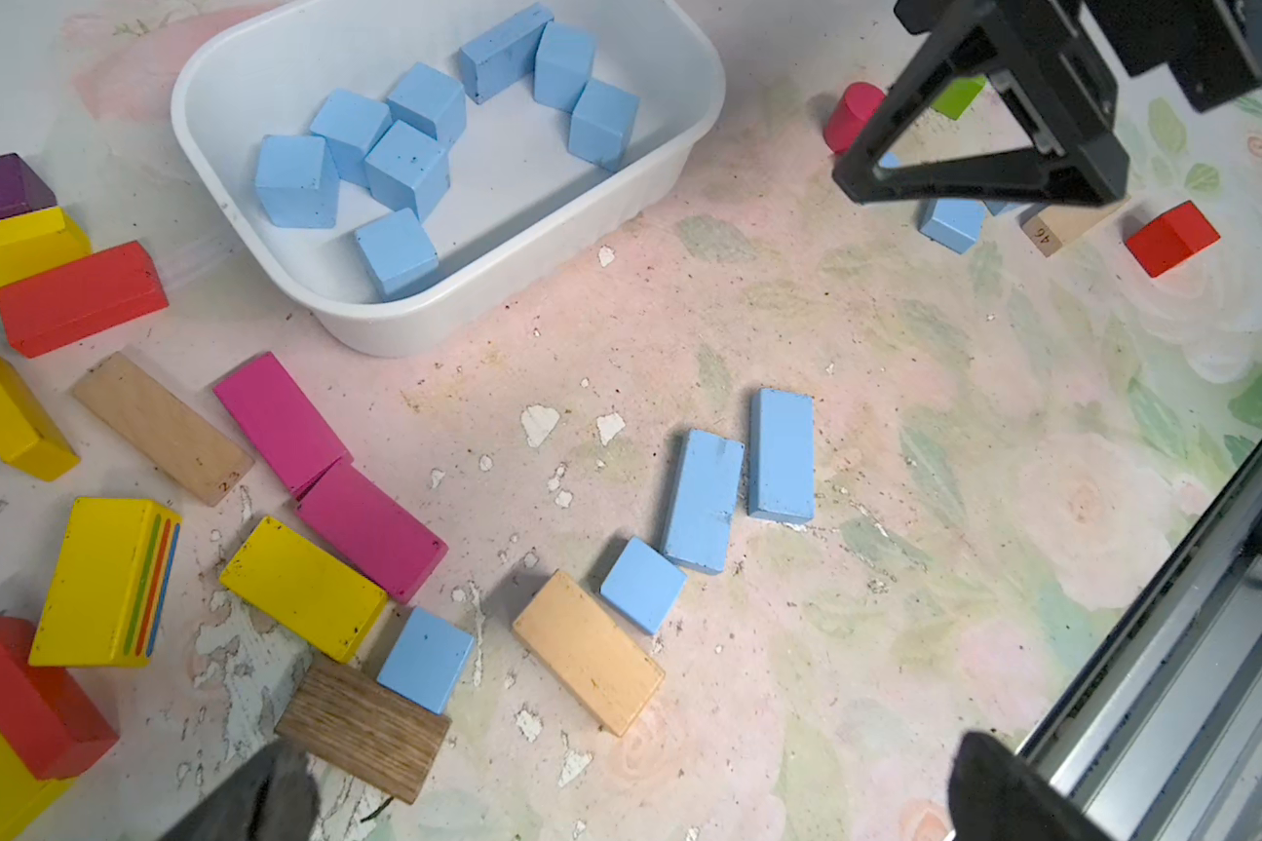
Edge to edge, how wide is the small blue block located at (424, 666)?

Approximately 2.9 cm

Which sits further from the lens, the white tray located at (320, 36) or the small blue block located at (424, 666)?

The white tray

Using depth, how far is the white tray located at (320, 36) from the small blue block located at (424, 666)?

Approximately 27.5 cm

